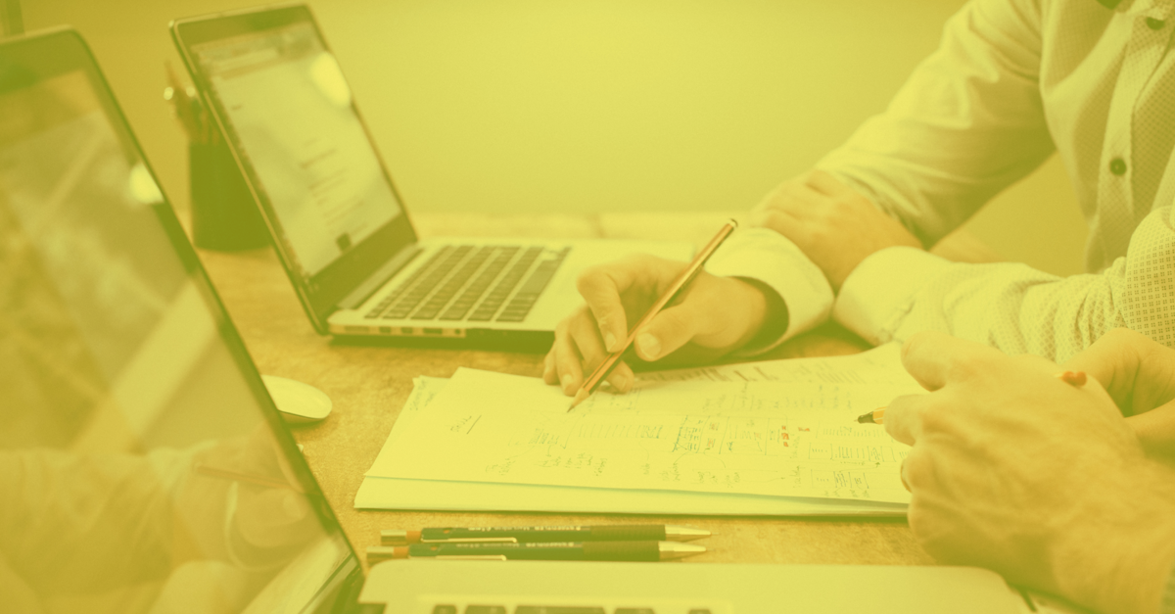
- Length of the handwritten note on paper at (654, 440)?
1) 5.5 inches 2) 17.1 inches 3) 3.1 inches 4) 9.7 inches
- 4)
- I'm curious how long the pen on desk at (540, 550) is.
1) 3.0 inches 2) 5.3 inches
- 2)
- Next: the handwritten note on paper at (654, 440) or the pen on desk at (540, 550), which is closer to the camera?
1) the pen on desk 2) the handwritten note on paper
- 1)
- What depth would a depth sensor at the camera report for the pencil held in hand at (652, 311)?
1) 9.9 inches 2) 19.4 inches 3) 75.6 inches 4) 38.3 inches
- 2)
